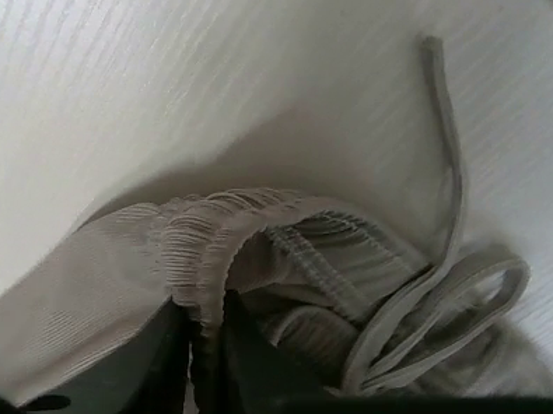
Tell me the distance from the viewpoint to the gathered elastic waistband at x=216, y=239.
13.2 centimeters.

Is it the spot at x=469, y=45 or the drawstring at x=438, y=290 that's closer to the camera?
The spot at x=469, y=45.

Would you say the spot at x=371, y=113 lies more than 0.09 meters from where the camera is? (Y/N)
Y.

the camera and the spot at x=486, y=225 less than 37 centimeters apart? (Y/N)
Y.

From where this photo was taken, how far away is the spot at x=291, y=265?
16.4 centimeters.

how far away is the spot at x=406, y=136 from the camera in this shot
15.6 centimeters.

